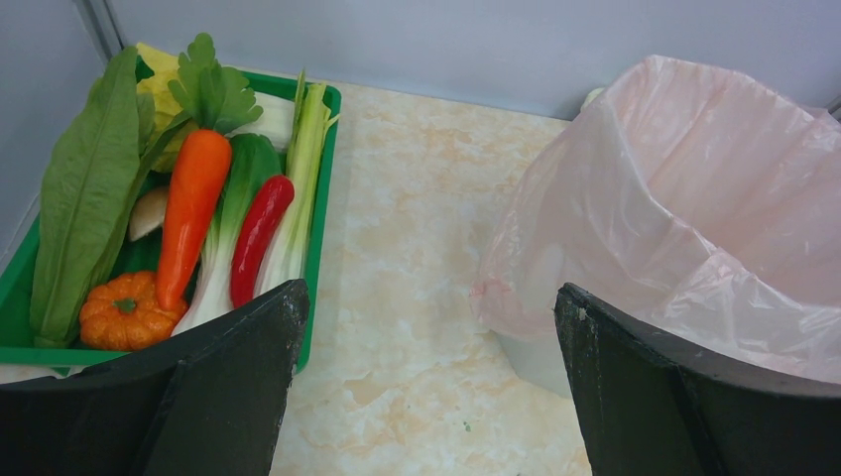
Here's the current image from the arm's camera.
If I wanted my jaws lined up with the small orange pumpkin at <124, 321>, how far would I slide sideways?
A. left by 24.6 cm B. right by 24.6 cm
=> A
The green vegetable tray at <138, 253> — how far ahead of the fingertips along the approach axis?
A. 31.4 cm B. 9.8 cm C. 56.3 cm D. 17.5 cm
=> D
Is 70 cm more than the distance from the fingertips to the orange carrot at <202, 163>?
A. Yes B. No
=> A
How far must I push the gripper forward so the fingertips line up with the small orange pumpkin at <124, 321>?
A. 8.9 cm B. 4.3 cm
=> A
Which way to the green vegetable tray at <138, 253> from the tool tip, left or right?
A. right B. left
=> B
